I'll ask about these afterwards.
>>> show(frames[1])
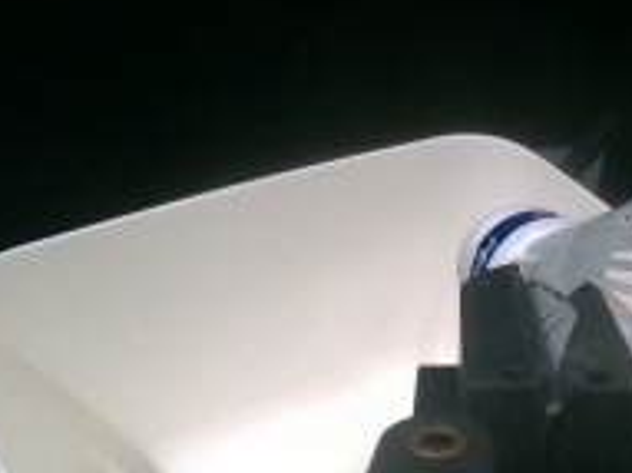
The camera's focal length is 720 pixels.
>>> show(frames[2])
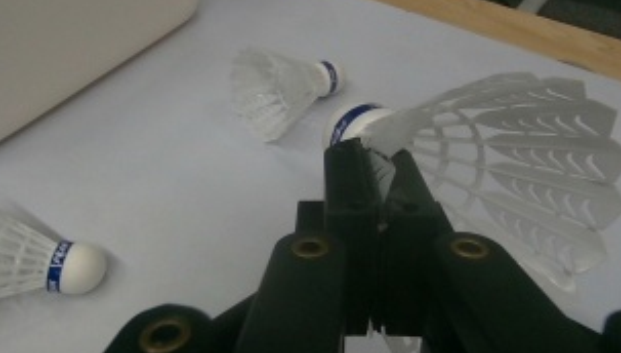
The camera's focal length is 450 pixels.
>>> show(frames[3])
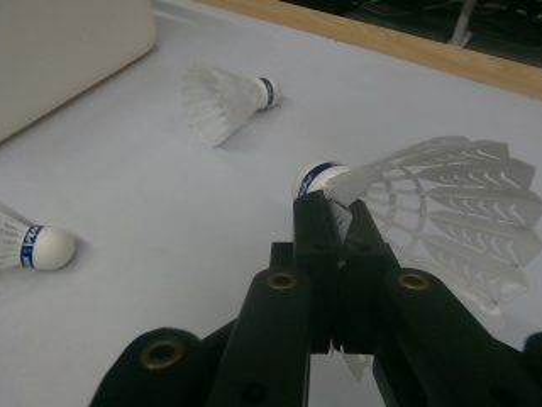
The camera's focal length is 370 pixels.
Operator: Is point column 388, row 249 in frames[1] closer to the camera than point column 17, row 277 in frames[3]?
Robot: no
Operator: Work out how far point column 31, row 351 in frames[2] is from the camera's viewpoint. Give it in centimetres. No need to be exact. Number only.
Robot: 22
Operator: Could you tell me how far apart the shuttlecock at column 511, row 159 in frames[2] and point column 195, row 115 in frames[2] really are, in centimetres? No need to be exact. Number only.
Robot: 24
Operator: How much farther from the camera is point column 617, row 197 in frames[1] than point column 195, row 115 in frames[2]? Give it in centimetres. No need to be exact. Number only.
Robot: 121
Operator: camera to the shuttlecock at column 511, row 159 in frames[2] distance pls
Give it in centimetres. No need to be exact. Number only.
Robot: 15
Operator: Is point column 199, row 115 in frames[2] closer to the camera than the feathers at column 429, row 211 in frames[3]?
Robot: no
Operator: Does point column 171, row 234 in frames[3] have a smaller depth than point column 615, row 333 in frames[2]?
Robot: no
